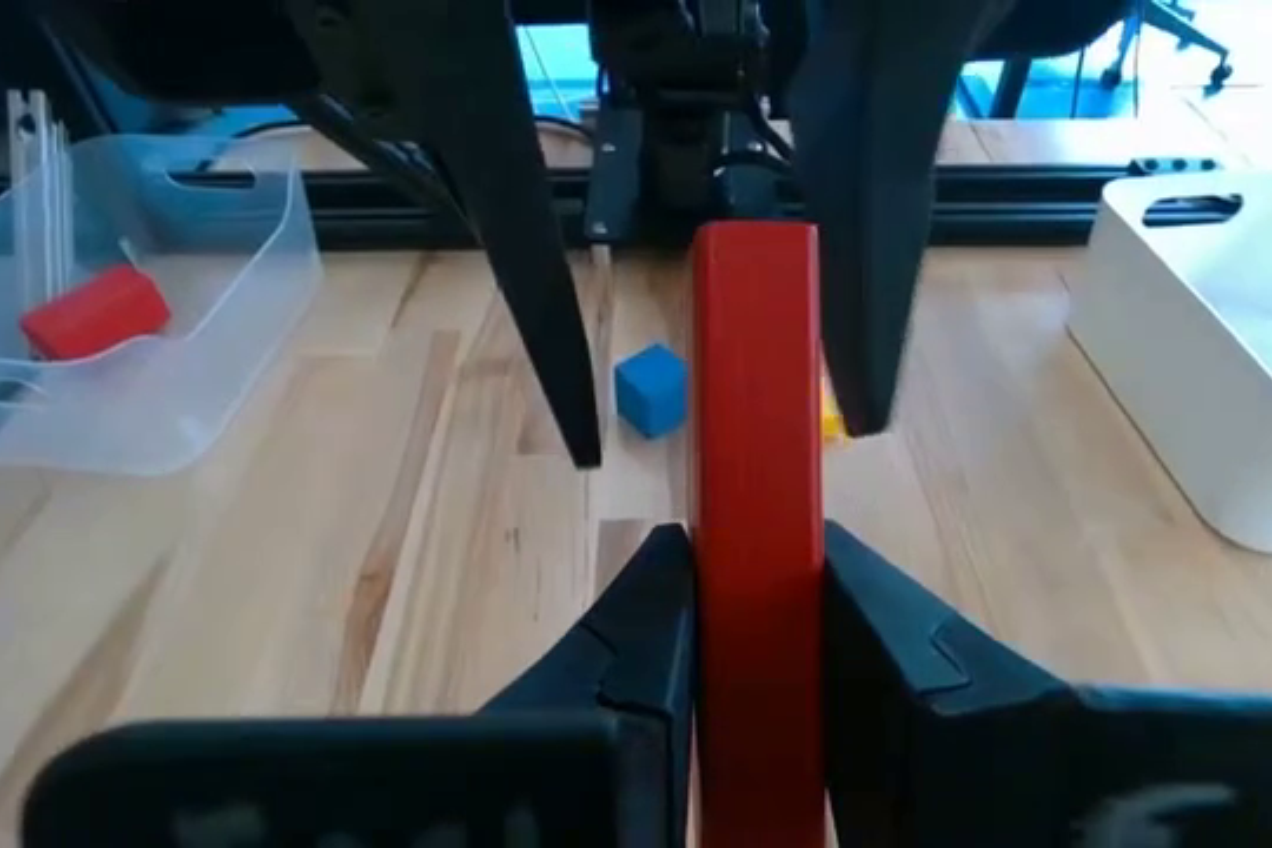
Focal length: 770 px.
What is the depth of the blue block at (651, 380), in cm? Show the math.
Physical size ~ 4.6 cm
Edge pixels: (651, 347), (651, 436)
Size in the image = 436 - 347 = 89 px
Distance from the camera = focal length * physical size / size in the image = 770 * 4.6 / 89 = 39.8 cm
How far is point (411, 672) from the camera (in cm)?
30.2
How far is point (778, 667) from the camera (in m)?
0.087
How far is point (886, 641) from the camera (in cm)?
7.1
